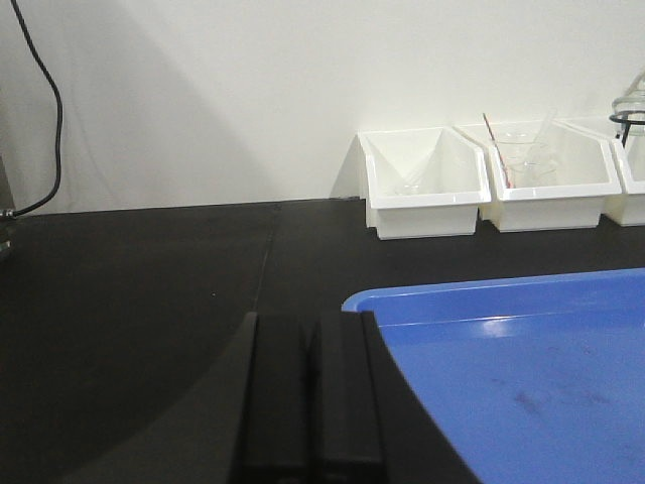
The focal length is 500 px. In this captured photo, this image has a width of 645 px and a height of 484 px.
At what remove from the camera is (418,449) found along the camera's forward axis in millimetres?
71

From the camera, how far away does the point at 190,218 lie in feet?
2.684

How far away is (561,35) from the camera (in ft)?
2.583

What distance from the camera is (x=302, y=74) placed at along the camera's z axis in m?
0.800

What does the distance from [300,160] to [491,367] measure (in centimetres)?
52.0

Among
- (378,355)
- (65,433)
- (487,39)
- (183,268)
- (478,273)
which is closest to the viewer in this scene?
(378,355)

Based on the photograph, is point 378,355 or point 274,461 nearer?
point 274,461

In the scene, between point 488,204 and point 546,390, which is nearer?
point 546,390

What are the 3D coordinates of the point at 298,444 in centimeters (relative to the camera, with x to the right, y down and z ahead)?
(-0.2, 3.4, 7.7)

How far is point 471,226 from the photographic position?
2.181 feet

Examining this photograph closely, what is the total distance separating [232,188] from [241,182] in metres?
0.019

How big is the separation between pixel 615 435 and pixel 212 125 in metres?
0.682

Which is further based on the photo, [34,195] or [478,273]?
[34,195]

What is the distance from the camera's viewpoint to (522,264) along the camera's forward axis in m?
0.560

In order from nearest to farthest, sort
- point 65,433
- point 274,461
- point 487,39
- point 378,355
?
point 274,461, point 378,355, point 65,433, point 487,39

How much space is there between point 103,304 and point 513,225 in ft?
1.696

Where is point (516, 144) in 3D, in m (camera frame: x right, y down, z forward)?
(0.327, -0.123, 0.804)

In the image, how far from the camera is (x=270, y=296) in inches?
21.63

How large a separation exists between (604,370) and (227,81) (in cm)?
64.4

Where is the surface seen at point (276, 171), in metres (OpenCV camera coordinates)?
(-0.061, -0.085, 0.856)

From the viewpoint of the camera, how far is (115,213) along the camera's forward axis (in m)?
0.858

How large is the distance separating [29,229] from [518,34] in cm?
83.5

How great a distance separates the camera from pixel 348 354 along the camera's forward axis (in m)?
0.095
